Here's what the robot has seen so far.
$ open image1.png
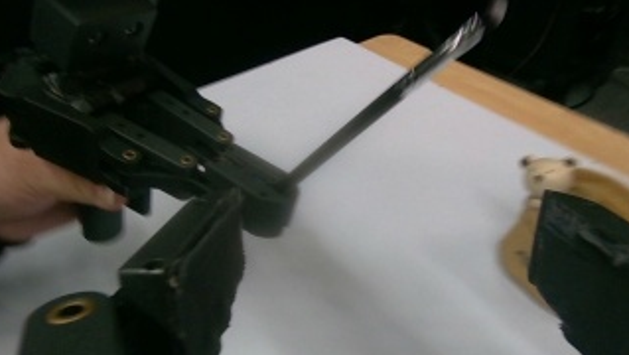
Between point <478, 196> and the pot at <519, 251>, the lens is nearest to the pot at <519, 251>.
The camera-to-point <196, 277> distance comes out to three inches.
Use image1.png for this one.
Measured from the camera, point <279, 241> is fourteen inches away.
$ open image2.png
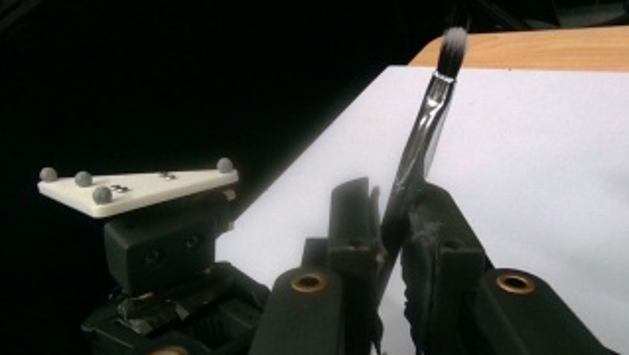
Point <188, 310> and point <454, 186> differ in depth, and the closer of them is point <188, 310>.
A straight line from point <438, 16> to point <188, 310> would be sixty-two inches long.
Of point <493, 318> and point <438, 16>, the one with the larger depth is point <438, 16>.
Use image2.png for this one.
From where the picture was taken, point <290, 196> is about twenty inches away.
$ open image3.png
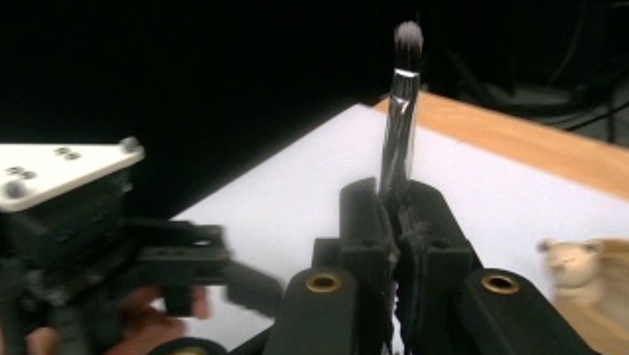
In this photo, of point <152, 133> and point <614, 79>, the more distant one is point <614, 79>.
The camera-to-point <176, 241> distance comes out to ten inches.
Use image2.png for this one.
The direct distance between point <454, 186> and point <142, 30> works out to thirty inches.
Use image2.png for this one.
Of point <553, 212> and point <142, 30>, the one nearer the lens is point <553, 212>.
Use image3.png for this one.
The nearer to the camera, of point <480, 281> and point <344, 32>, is point <480, 281>.
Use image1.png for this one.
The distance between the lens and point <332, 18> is fifty-six inches.
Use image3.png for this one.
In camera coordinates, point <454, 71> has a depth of sixty inches.
